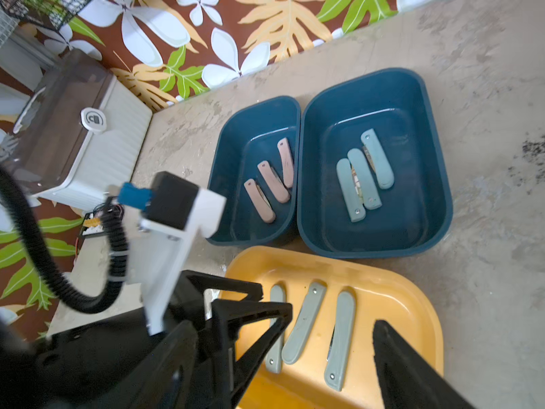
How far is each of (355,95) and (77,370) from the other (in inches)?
15.80

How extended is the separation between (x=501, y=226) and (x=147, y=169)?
2.384 ft

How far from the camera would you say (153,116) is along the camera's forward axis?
0.755m

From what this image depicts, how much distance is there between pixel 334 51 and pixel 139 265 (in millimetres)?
514

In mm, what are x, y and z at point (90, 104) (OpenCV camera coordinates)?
(-449, -231, 587)

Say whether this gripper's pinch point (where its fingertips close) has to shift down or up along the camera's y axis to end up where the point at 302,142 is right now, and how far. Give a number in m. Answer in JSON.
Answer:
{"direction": "up", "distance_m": 0.135}

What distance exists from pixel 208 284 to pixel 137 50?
2.220 ft

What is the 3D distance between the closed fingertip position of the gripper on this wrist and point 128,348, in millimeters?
101

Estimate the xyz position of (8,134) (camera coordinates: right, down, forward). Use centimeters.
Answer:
(-62.0, -15.4, 56.4)

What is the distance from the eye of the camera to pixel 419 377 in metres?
0.064

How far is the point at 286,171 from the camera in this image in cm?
39.8

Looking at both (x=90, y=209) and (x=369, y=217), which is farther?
(x=90, y=209)

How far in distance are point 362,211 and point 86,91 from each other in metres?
0.694

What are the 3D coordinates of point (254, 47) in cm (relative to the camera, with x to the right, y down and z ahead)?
(-4.2, -36.1, 57.0)

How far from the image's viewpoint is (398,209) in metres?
0.298

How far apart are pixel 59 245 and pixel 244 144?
0.604 m

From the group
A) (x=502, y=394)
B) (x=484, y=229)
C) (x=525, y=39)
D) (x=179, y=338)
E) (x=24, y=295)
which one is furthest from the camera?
(x=24, y=295)

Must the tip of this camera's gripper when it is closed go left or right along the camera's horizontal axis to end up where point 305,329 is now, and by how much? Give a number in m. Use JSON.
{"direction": "right", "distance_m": 0.038}

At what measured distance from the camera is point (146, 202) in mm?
143

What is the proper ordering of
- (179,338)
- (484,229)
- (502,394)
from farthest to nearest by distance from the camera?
(484,229) > (502,394) > (179,338)

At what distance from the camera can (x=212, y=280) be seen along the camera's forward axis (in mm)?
213

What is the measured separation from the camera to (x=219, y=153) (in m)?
0.424

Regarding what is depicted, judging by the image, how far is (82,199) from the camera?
1.976 feet

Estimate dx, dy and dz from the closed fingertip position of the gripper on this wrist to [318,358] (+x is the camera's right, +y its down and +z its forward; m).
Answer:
(0.053, 0.126, 0.185)

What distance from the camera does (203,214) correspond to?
157 mm

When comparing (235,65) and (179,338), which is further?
(235,65)

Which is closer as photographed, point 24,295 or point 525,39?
point 525,39
